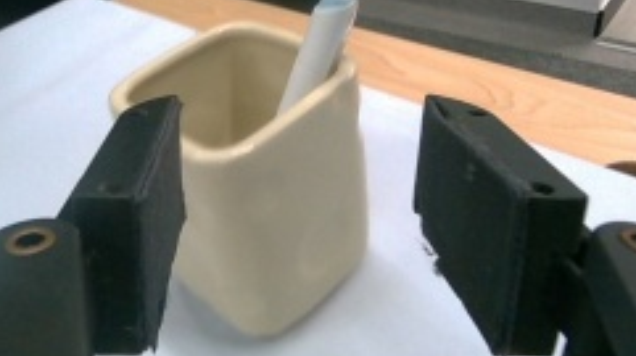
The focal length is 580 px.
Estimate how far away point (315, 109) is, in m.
0.20
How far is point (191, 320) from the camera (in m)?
0.26
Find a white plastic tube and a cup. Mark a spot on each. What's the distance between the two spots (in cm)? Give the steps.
White plastic tube: at (333, 11), depth ≈ 19.7 cm
Cup: at (273, 249), depth ≈ 21.5 cm
Gap across the image ≈ 8.8 cm
Depth gap = 21.5 - 19.7 = 1.8 cm
Straight-line distance = √(gap across the image² + depth gap²) = √(8.8² + 1.8²) = 9.0 cm
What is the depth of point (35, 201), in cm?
35.5
